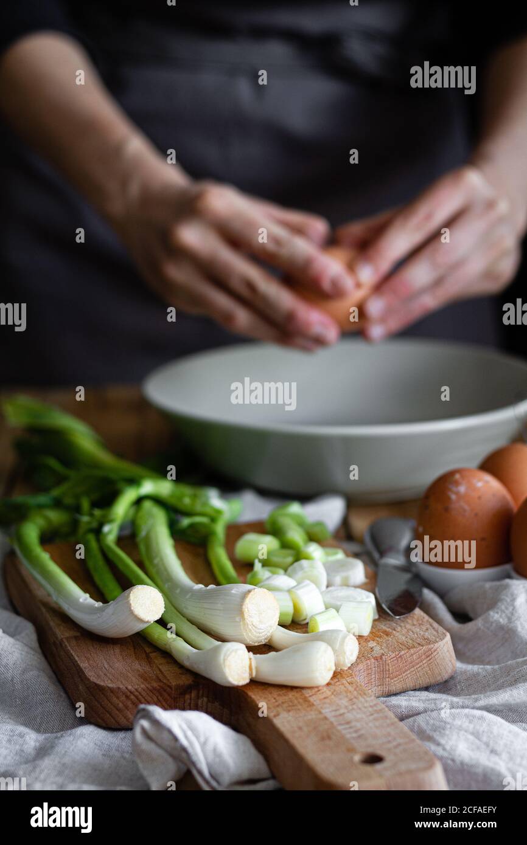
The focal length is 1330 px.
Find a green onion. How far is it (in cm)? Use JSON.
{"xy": [192, 658], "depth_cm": 52.7}
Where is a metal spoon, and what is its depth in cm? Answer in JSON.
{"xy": [394, 565], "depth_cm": 62.8}
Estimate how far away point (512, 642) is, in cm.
56.8
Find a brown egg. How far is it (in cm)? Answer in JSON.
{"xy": [466, 519], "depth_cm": 60.0}
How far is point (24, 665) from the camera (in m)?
0.566
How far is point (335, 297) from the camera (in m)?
0.764
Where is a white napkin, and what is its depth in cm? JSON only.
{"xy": [195, 752], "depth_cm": 48.6}
